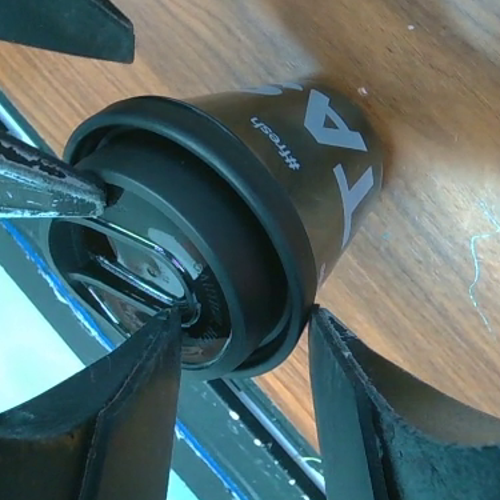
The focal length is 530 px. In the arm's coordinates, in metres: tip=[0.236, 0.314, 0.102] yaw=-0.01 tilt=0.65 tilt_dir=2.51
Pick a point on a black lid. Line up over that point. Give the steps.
Black lid: pixel (214, 256)
Spot straight below the gripper: (245, 313)
Gap right in the image ≈ 0.003 m
Gap up in the image ≈ 0.028 m
Image right, in the arm's axes = (cos(yaw), sin(yaw)) = (cos(-0.01), sin(-0.01)) = (1.000, -0.010)
Image up, in the arm's axes = (-sin(yaw), cos(yaw)) = (0.010, 1.000)
Move = gap right * image right + gap up * image up = 0.003 * (1.000, -0.010) + 0.028 * (0.010, 1.000) = (0.003, 0.028) m
Goal = tip + move = (0.236, 0.314) + (0.003, 0.028) = (0.239, 0.342) m
Distance to move = sqrt(0.003^2 + 0.028^2) = 0.028 m
Already lined up (within 0.02 m)? 0.028 >= 0.02, so no
